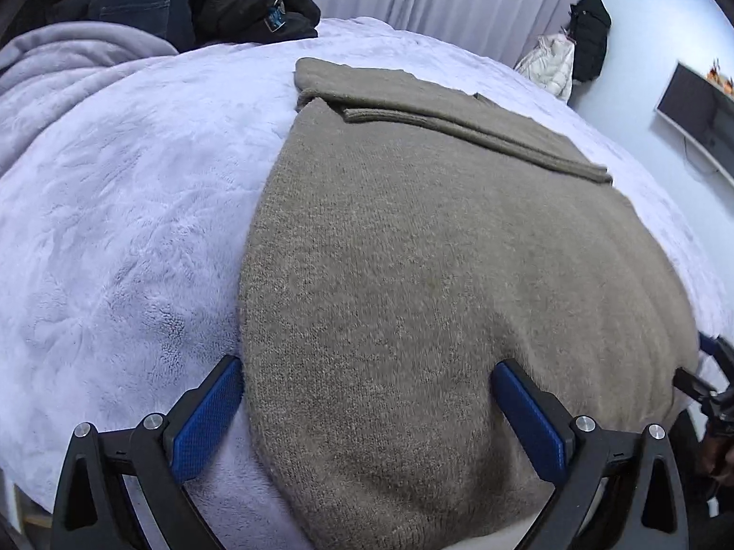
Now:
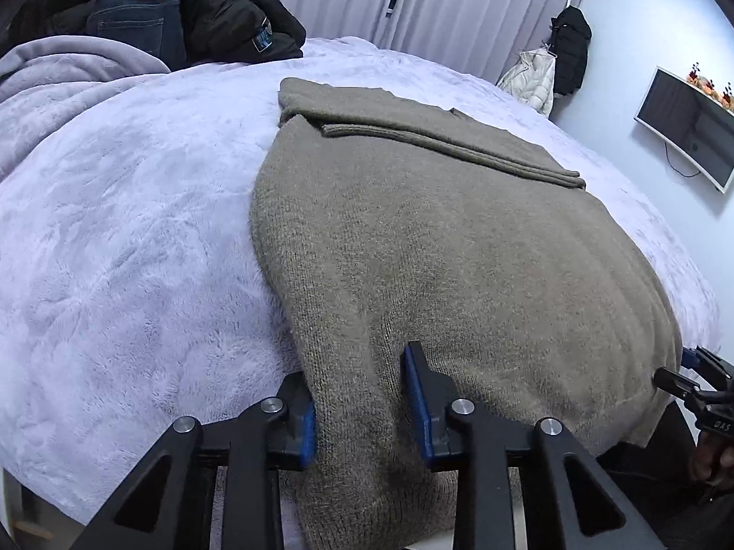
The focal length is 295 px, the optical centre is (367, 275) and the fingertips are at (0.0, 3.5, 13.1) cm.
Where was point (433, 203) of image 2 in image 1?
[471, 205]
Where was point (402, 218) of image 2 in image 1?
[438, 219]
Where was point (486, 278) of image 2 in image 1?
[529, 292]
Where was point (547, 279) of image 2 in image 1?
[586, 292]
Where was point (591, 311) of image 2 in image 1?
[625, 325]
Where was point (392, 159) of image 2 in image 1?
[422, 150]
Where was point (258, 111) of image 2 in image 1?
[273, 93]
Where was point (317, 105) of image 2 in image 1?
[337, 88]
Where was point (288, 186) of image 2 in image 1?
[309, 181]
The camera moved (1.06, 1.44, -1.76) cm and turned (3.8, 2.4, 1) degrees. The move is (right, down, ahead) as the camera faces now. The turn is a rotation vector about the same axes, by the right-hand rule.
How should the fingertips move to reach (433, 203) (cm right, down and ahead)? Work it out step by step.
In image 1: (471, 205)
Lens distortion: too large to triangulate
Estimated depth ~ 17.8 cm
Right of the camera ~ 4.1 cm
Down from the camera ~ -4.6 cm
From the fingertips = (right, down, depth) - fingertips = (4.1, -4.6, 17.8) - (0.0, 3.5, 13.1) = (4.1, -8.1, 4.7) cm
If I closed now, would that point be between the fingertips? no
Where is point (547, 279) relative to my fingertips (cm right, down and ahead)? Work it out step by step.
In image 1: (586, 292)
Lens distortion: too large to triangulate
Estimated depth ~ 15.7 cm
Right of the camera ~ 11.0 cm
Down from the camera ~ 0.2 cm
From the fingertips = (right, down, depth) - fingertips = (11.0, 0.2, 15.7) - (0.0, 3.5, 13.1) = (11.0, -3.3, 2.6) cm
If I closed now, would that point be between the fingertips? no
